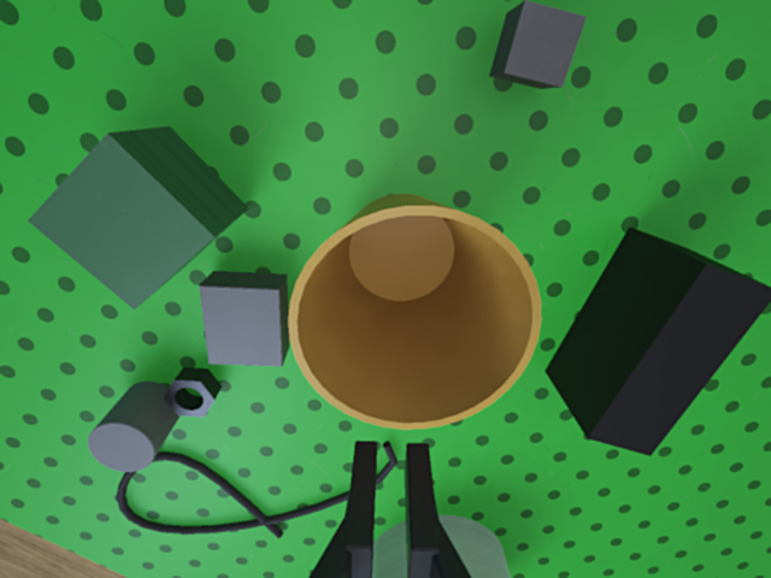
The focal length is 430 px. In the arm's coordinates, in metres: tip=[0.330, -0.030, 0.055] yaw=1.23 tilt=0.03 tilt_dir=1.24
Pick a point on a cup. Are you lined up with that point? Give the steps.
Cup: pixel (415, 314)
Going straight down, the gripper lands at: (388, 403)
Error right in the image: about 0.016 m
Error up in the image: about 0.010 m
Image right, in the arm's axes = (cos(yaw), sin(yaw)) = (cos(1.23), sin(1.23)) = (0.334, 0.942)
Image up, in the arm's axes = (-sin(yaw), cos(yaw)) = (-0.942, 0.334)
Move = error right * image right + error up * image up = 0.016 * (0.334, 0.942) + 0.010 * (-0.942, 0.334) = (-0.004, 0.018) m
New position = tip + move = (0.330, -0.030) + (-0.004, 0.018) = (0.326, -0.012) m
Length of the move = sqrt((-0.004)^2 + 0.018^2) = 0.018 m
Lined up (within 0.02 m)? 0.018 < 0.02, so yes
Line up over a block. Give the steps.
Block: pixel (246, 318)
Going straight down, the gripper lands at: (388, 403)
Error right in the image: about -0.073 m
Error up in the image: about 0.007 m
Image right, in the arm's axes = (cos(yaw), sin(yaw)) = (cos(1.23), sin(1.23)) = (0.334, 0.942)
Image up, in the arm's axes = (-sin(yaw), cos(yaw)) = (-0.942, 0.334)
Move = error right * image right + error up * image up = -0.073 * (0.334, 0.942) + 0.007 * (-0.942, 0.334) = (-0.031, -0.066) m
New position = tip + move = (0.330, -0.030) + (-0.031, -0.066) = (0.299, -0.096) m
Length of the move = sqrt((-0.031)^2 + (-0.066)^2) = 0.073 m
Lined up already (within 0.02 m)? 0.073 >= 0.02, so no
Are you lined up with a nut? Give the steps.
Nut: pixel (189, 400)
Going straight down, the gripper lands at: (388, 403)
Error right in the image: about -0.117 m
Error up in the image: about -0.059 m
Image right, in the arm's axes = (cos(yaw), sin(yaw)) = (cos(1.23), sin(1.23)) = (0.334, 0.942)
Image up, in the arm's axes = (-sin(yaw), cos(yaw)) = (-0.942, 0.334)
Move = error right * image right + error up * image up = -0.117 * (0.334, 0.942) + (-0.059) * (-0.942, 0.334) = (0.016, -0.130) m
New position = tip + move = (0.330, -0.030) + (0.016, -0.130) = (0.346, -0.160) m
Length of the move = sqrt(0.016^2 + (-0.130)^2) = 0.131 m
Lined up (within 0.02 m)? 0.131 >= 0.02, so no
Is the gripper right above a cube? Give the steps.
Cube: pixel (137, 211)
Going straight down, the gripper lands at: (388, 403)
Error right in the image: about -0.101 m
Error up in the image: about 0.069 m
Image right, in the arm's axes = (cos(yaw), sin(yaw)) = (cos(1.23), sin(1.23)) = (0.334, 0.942)
Image up, in the arm's axes = (-sin(yaw), cos(yaw)) = (-0.942, 0.334)
Move = error right * image right + error up * image up = -0.101 * (0.334, 0.942) + 0.069 * (-0.942, 0.334) = (-0.099, -0.072) m
New position = tip + move = (0.330, -0.030) + (-0.099, -0.072) = (0.231, -0.102) m
Length of the move = sqrt((-0.099)^2 + (-0.072)^2) = 0.122 m
Lined up (within 0.02 m)? 0.122 >= 0.02, so no
